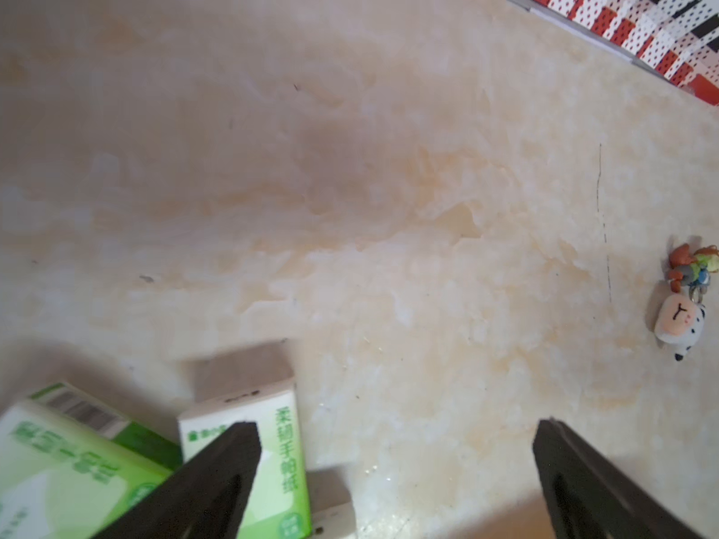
From the viewpoint of this photo, the green-and-white pack at x=65, y=463 is 5in away.
Laterally, the green-and-white pack at x=65, y=463 lies away from the gripper tips by 5in left.
For the fingers to point right at the green-and-white pack at x=65, y=463, the wrist-cam view says move down.
